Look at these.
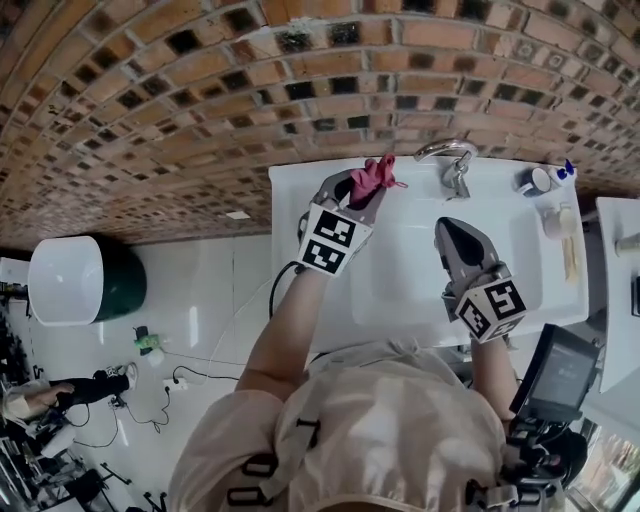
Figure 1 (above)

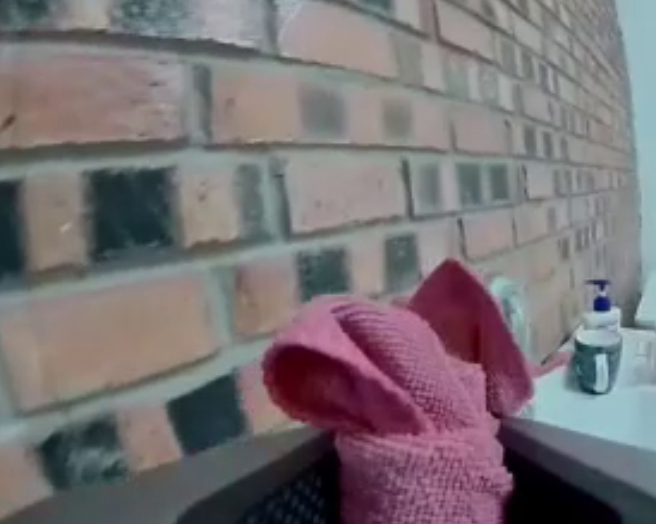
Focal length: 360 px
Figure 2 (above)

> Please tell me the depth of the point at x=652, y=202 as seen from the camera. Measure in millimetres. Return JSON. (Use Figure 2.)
{"result_mm": 997}
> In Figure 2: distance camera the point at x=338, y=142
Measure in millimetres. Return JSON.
{"result_mm": 260}
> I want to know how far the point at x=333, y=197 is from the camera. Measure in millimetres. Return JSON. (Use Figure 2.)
{"result_mm": 261}
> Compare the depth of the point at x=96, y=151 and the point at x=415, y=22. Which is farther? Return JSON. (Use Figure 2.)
{"result": "point at x=415, y=22"}
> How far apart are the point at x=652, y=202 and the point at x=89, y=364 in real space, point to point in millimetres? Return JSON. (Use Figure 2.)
{"result_mm": 1579}
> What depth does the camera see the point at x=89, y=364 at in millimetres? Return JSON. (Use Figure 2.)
{"result_mm": 176}
